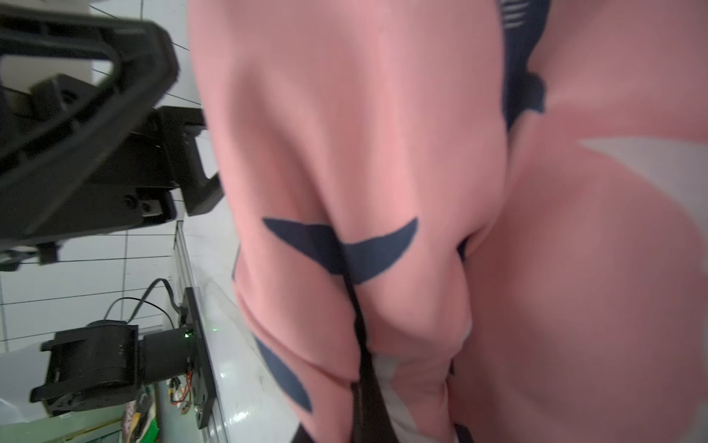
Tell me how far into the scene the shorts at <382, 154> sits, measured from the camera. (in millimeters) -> 54 mm, roughly.
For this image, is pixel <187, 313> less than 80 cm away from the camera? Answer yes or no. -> yes
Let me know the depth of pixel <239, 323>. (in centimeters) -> Approximately 26.5 cm.
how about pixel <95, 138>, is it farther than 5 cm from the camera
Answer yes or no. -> yes
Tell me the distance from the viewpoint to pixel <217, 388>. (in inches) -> I'd estimate 12.0 in.
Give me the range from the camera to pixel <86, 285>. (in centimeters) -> It's roughly 51.4 cm from the lens.
